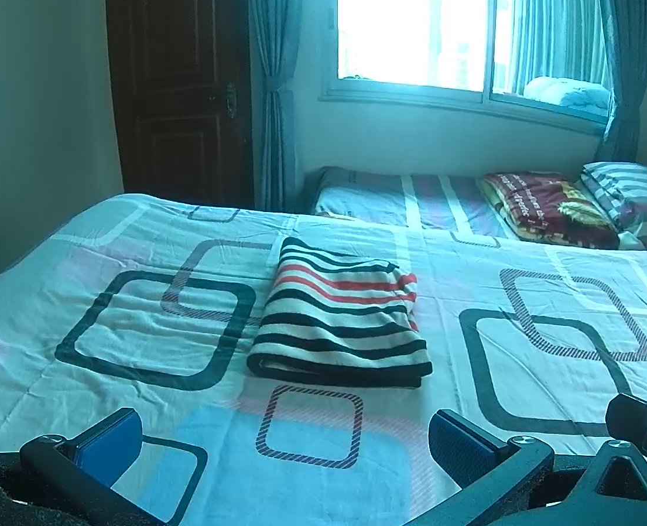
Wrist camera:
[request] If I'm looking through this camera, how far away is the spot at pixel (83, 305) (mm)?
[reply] About 615 mm.
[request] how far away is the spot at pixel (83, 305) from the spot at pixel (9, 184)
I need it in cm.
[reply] About 140.6 cm.
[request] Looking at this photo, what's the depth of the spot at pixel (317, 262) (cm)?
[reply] About 71.0 cm.
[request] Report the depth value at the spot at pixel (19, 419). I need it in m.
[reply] About 0.408 m.
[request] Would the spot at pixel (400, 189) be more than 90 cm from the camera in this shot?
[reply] Yep.
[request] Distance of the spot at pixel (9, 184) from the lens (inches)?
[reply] About 60.3 in.
